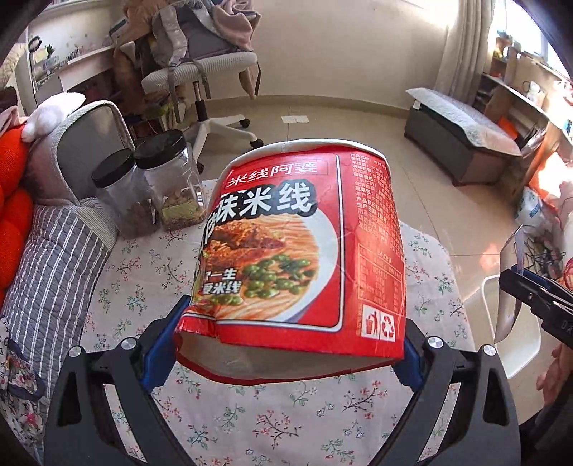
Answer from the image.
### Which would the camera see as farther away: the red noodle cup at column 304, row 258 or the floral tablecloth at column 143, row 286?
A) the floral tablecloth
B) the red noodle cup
A)

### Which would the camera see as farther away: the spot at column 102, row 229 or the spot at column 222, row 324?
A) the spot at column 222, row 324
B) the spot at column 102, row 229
B)

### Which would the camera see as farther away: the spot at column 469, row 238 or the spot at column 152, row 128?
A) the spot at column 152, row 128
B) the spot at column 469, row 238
A)

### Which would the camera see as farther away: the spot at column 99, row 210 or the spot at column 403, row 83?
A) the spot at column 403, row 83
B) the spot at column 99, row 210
A)

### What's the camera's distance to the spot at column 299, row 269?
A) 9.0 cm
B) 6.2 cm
B)

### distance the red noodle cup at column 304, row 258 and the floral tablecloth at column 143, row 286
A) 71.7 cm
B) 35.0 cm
B)

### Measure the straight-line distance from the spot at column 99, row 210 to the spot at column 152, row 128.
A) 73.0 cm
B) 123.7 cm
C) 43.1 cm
B)

